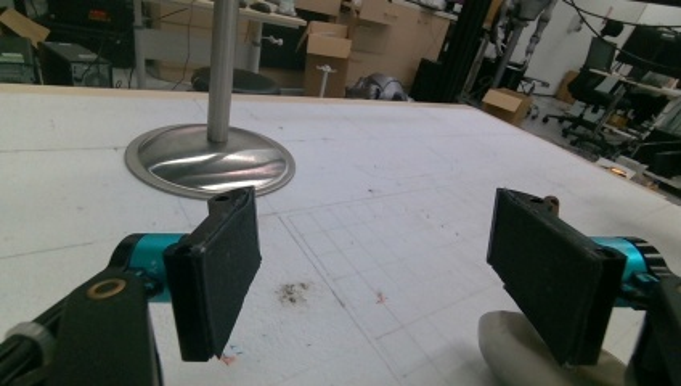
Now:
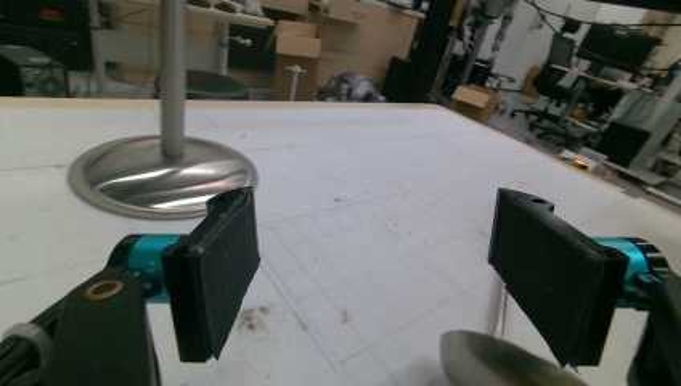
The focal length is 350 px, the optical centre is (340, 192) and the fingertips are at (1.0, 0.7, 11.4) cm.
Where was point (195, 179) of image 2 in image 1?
[238, 164]
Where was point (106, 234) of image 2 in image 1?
[159, 210]
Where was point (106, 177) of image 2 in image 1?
[158, 159]
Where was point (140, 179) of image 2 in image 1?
[188, 162]
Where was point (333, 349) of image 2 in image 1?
[369, 326]
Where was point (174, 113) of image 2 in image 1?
[221, 102]
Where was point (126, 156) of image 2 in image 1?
[175, 141]
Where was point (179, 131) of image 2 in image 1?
[224, 119]
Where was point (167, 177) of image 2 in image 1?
[213, 162]
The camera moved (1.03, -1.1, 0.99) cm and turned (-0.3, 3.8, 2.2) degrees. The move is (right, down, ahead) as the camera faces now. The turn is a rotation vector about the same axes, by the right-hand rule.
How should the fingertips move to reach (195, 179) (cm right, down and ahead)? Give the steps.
Same point in image 1: (238, 164)
Lens distortion: small
Without the rotation = (238, 164) rotated by (0.3, -3.8, -2.2) degrees = (211, 166)
Disparity in x = 211 - 195 = 16 px
Pixels from centre = 211 - 340 = -129 px
Depth = (focal length * move right - pixels from centre * move ahead) / disparity = (350 * 1.03 - (-129) * 0.99) / 16 = (360.5 - (-127.71)) / 16 = 488.21 / 16 = 30.5 cm
Right of the camera: about -12.8 cm
Down from the camera: about -1.2 cm
Offset = (right, down, depth) - fingertips = (-12.8, -1.2, 30.5) - (1.0, 0.7, 11.4) = (-13.8, -1.9, 19.1) cm
Between the fingers? no
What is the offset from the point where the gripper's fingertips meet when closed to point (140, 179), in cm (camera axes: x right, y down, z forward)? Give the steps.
Same point in image 1: (188, 162)
Lens distortion: small, but the point shifts too little to triangulate reliably
Depth by eye: about 27.7 cm
Right of the camera: about -16.0 cm
Down from the camera: about -1.1 cm
Offset = (right, down, depth) - fingertips = (-16.0, -1.1, 27.7) - (1.0, 0.7, 11.4) = (-17.0, -1.8, 16.3) cm
Between the fingers? no
